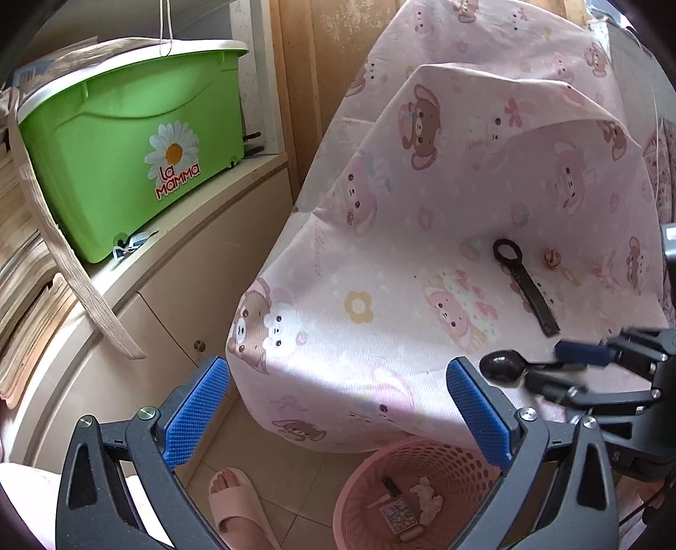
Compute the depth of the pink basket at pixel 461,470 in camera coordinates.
31.3 centimeters
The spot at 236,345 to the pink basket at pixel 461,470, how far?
40.9 centimeters
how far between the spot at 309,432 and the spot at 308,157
68.5 centimeters
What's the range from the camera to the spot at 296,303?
22.2 centimeters
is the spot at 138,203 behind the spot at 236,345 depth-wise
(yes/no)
Yes
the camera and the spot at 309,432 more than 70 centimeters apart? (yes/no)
No
